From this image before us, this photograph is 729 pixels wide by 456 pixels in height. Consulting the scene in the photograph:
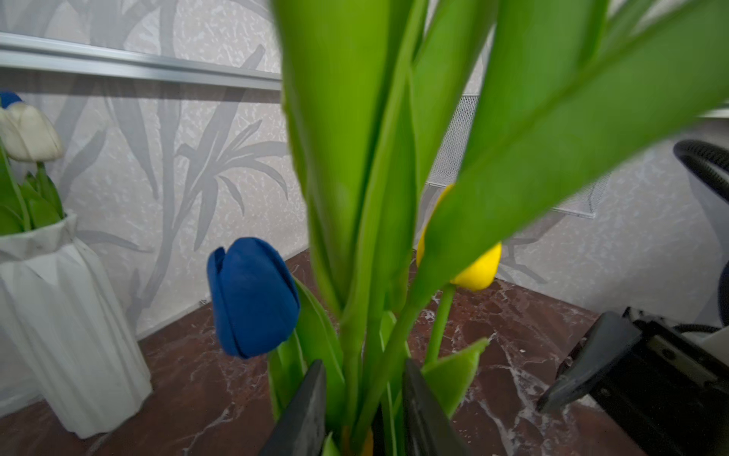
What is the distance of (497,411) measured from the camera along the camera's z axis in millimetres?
345

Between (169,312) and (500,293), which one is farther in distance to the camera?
(500,293)

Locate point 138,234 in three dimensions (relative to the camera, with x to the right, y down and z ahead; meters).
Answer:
(-0.377, 0.012, 0.427)

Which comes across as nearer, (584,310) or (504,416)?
(504,416)

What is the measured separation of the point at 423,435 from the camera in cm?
6.3

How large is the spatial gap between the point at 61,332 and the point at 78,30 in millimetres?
346

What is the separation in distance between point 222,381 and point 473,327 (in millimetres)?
423

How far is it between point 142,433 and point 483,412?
1.411 feet

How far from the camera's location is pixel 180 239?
18.97 inches

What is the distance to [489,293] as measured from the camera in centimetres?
56.8

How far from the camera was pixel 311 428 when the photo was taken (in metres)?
0.073

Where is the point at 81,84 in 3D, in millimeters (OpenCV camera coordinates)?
(-374, -177, 338)

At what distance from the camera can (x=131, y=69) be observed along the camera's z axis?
1.133ft

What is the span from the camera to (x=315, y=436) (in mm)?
79

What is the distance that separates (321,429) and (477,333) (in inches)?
17.76

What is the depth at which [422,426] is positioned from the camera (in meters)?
0.065

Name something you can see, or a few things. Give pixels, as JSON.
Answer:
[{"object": "white ribbed vase", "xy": [59, 315]}, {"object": "blue tulip", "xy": [253, 295]}]

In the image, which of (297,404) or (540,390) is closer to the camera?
(297,404)
